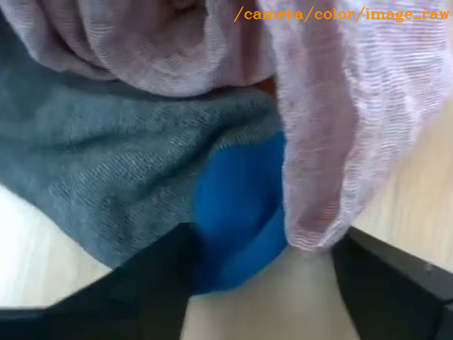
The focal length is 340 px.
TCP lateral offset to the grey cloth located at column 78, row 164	5.9 centimetres to the left
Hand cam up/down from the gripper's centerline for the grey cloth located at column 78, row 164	Up
